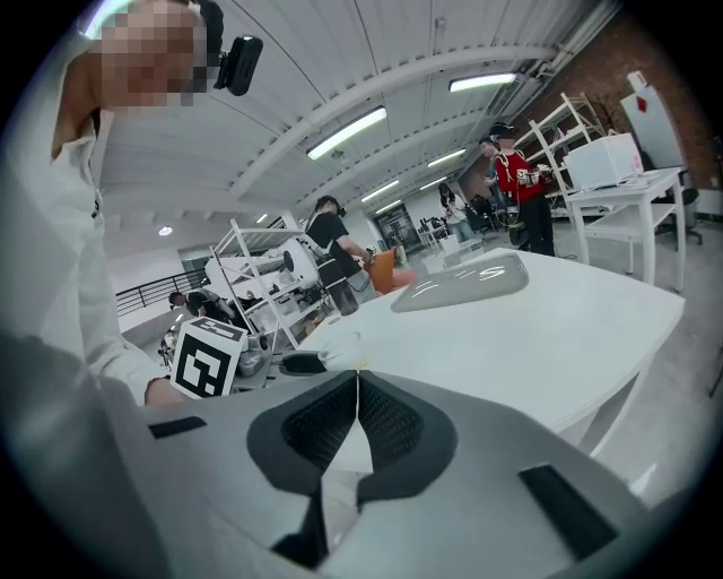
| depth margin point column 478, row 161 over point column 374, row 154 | 1.06 m. |
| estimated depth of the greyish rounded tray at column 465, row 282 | 0.42 m. |
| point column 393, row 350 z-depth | 0.33 m. |
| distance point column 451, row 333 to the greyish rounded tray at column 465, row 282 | 0.21 m. |
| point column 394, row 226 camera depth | 5.02 m. |
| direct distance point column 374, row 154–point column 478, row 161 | 4.05 m. |
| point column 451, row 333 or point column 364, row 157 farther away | Point column 364, row 157. |
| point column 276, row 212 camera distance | 3.32 m. |
